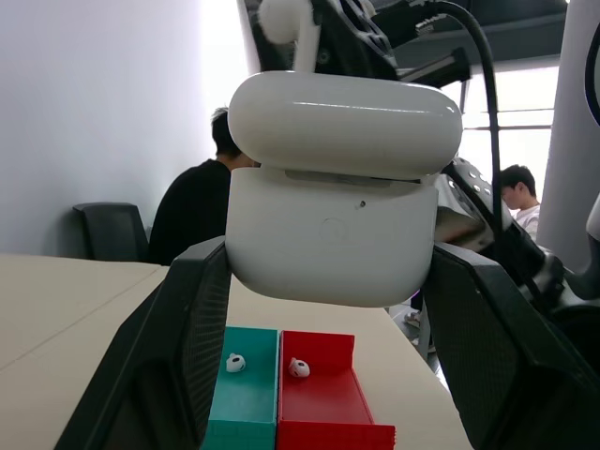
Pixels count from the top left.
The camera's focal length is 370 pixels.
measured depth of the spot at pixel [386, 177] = 0.083 meters.
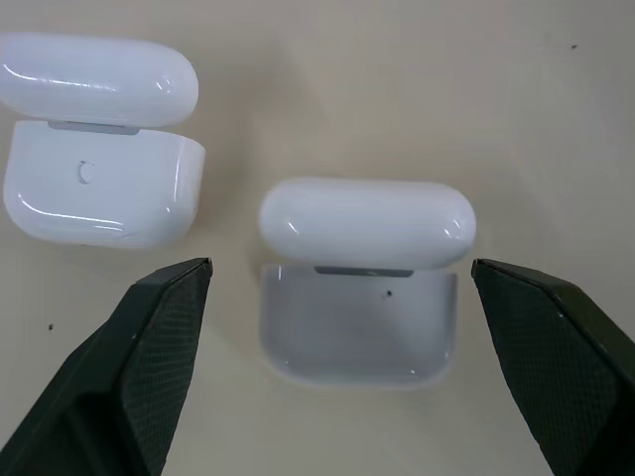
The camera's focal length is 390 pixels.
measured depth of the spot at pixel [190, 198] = 0.095 meters.
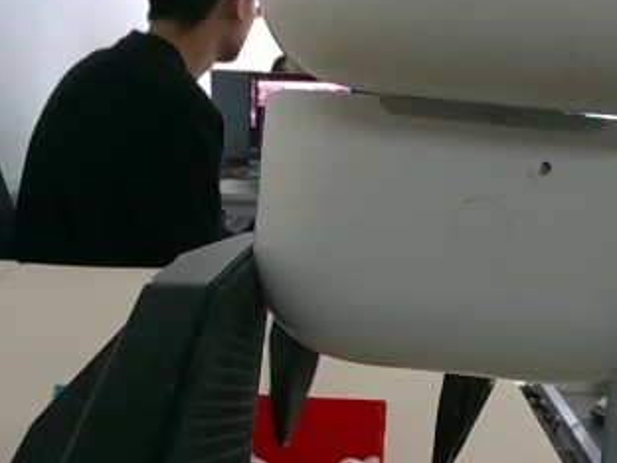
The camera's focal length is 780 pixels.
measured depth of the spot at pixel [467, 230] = 0.083 meters.
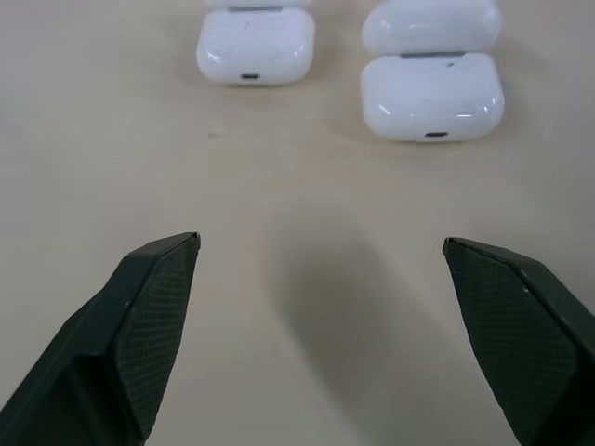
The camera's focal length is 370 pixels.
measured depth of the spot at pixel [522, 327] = 0.068 meters.
